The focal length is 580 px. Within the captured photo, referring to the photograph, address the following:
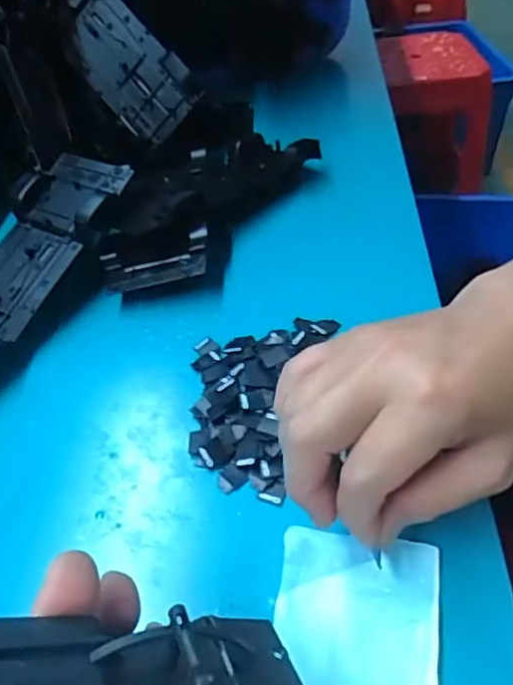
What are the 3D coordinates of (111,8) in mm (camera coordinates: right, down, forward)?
(-122, -279, 475)

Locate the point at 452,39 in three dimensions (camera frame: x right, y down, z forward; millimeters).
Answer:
(450, -698, 1355)

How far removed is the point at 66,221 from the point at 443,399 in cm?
29.8

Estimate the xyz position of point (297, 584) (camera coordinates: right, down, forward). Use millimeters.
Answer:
(18, 111, 265)

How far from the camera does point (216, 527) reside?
291 millimetres

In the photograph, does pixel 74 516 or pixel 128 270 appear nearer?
pixel 74 516

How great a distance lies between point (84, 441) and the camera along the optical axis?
1.090 ft

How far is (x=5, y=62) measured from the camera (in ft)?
1.354

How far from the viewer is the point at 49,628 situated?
0.161m

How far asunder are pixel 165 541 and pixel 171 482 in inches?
1.30

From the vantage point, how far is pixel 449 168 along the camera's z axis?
1700mm

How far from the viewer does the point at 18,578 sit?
0.917 ft

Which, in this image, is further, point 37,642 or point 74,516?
point 74,516

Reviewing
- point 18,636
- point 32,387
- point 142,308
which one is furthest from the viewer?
point 142,308

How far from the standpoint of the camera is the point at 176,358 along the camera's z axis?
1.218 feet

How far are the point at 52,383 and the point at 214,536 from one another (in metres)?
0.150

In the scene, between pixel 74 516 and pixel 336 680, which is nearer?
pixel 336 680

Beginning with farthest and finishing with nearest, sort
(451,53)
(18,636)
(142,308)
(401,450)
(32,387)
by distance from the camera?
1. (451,53)
2. (142,308)
3. (32,387)
4. (401,450)
5. (18,636)

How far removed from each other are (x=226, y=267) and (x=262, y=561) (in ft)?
0.713

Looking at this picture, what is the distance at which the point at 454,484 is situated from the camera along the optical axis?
229 mm

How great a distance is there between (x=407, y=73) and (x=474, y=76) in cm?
16.1

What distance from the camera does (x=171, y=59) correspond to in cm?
46.5

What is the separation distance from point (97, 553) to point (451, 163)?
165.1cm
